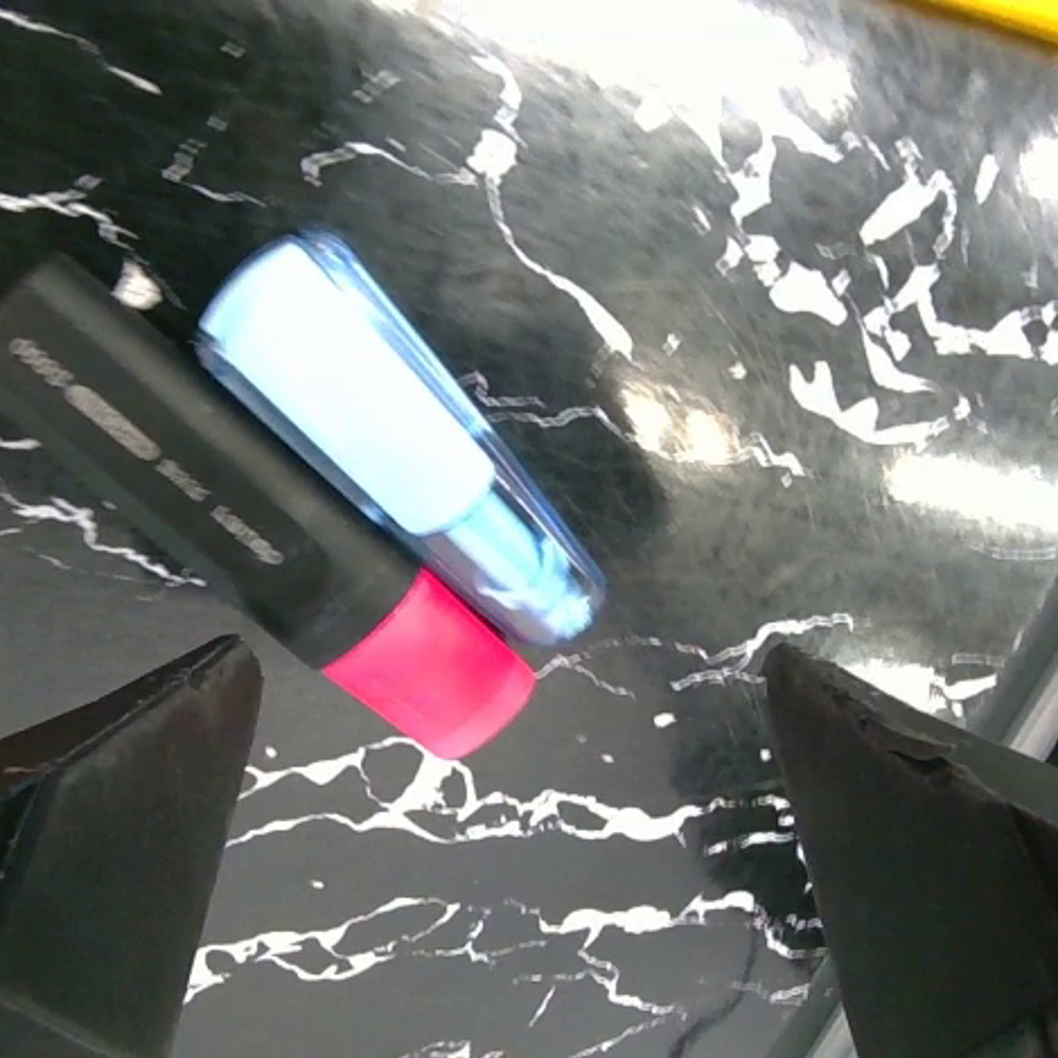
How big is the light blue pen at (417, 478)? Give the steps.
Actual span ≈ 8.4 cm
Edges: (244, 267), (551, 642)
Span in the image = √((551 - 244)² + (642 - 267)²) = 485 px
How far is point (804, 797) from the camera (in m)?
0.133
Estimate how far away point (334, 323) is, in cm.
12.6
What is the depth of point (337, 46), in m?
0.123
